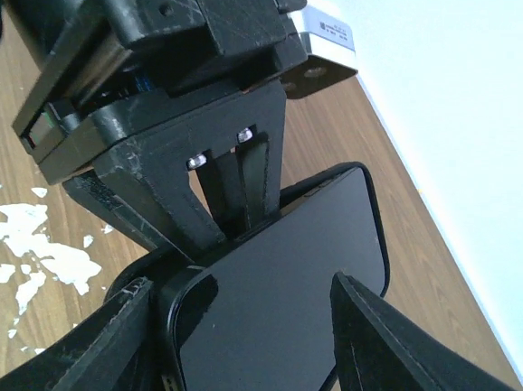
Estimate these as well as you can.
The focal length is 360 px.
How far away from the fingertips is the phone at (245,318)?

Approximately 0.3 in.

